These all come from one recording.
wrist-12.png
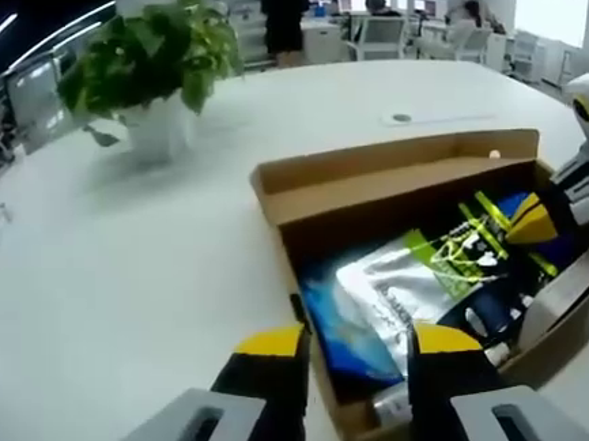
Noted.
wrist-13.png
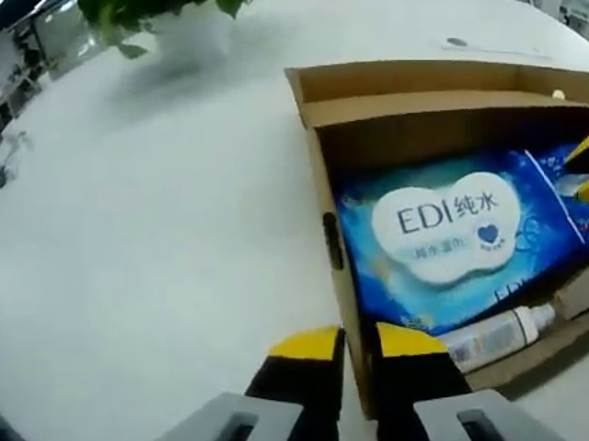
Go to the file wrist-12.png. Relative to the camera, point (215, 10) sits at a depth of 44.5 cm.
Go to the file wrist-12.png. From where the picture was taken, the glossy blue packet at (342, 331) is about 19.7 cm away.
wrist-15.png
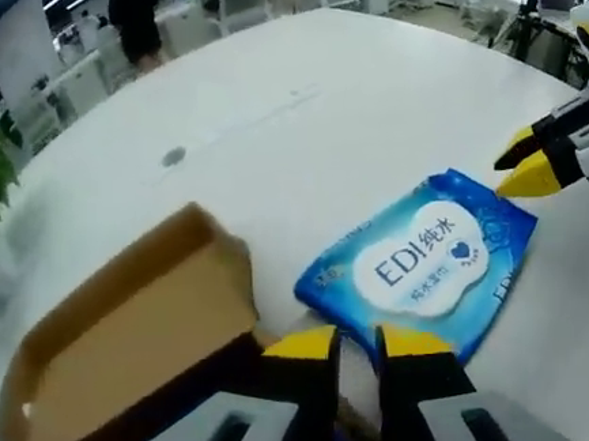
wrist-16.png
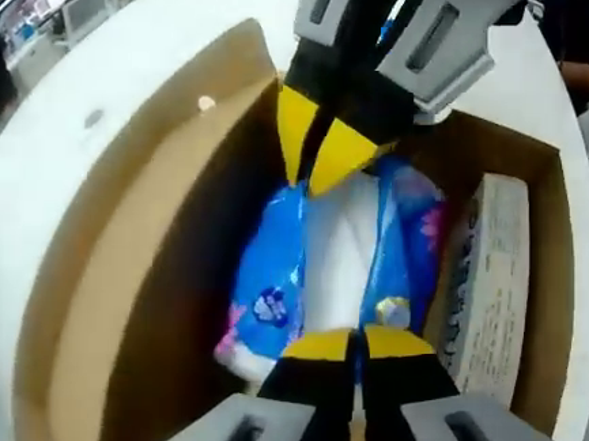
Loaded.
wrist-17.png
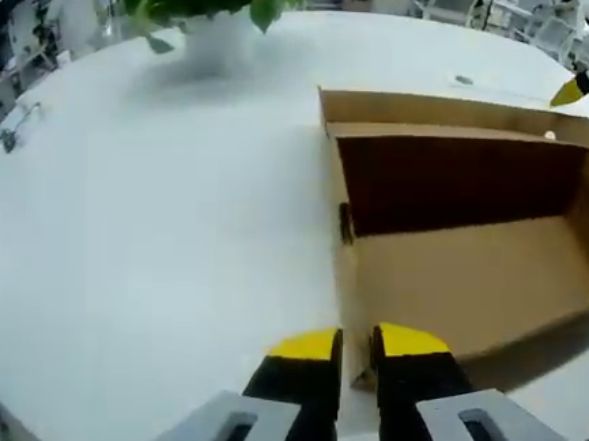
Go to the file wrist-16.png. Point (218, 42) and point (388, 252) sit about 15.5 cm from each other.
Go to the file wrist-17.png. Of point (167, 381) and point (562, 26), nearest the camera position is point (167, 381).
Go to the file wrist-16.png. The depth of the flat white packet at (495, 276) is 9.8 cm.
